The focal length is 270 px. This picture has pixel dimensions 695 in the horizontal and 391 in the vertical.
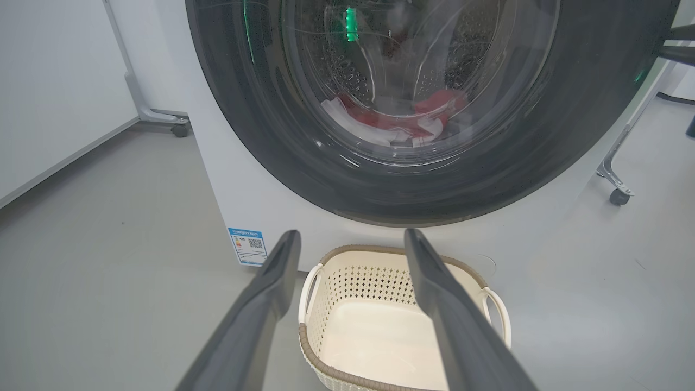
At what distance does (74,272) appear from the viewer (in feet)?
1.32

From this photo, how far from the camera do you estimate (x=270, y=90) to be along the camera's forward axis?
0.974 ft

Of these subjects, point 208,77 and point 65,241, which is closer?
point 208,77

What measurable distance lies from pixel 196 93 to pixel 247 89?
75 millimetres

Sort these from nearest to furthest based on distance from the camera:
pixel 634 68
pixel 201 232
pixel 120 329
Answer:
pixel 634 68 → pixel 120 329 → pixel 201 232

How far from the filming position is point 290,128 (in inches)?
12.74

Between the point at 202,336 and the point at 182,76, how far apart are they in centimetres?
36.1

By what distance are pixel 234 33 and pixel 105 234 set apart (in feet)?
1.50

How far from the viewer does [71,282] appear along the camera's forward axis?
391 millimetres

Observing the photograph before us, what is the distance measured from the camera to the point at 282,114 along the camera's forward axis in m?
0.31

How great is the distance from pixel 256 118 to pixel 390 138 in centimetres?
17.3

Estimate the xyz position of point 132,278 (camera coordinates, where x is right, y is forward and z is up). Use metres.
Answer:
(-0.365, 0.421, -0.122)

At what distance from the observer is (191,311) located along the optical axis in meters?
0.41

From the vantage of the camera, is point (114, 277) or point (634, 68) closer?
point (634, 68)

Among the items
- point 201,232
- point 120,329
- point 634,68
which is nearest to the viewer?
point 634,68

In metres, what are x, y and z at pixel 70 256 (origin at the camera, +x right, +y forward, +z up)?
(-0.481, 0.419, -0.086)

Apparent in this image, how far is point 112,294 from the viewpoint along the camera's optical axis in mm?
395

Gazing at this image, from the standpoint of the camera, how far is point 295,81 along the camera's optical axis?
1.002 feet

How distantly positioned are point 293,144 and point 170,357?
13.64 inches

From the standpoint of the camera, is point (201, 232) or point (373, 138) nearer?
point (373, 138)

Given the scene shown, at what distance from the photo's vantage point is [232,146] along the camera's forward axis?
0.36 metres

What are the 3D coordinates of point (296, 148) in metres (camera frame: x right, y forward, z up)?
(-0.070, 0.334, 0.073)

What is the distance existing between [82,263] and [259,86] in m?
0.44
